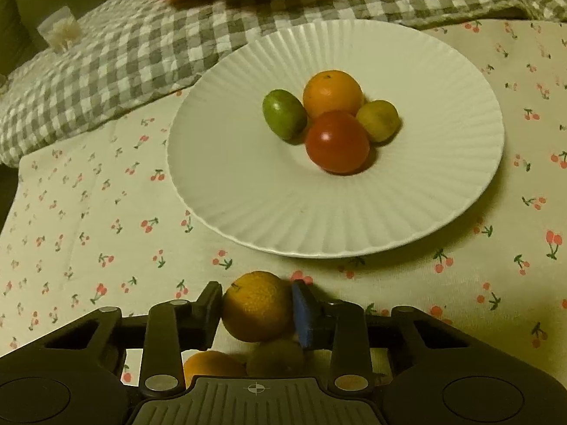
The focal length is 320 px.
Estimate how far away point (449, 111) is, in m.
0.171
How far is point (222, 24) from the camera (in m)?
0.291
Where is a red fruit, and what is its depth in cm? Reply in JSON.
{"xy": [337, 142], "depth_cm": 17.9}
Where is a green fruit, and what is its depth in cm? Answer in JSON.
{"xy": [284, 113], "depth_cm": 20.5}
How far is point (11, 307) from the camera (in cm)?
24.8
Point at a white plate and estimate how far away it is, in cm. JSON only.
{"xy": [255, 187], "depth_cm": 18.9}
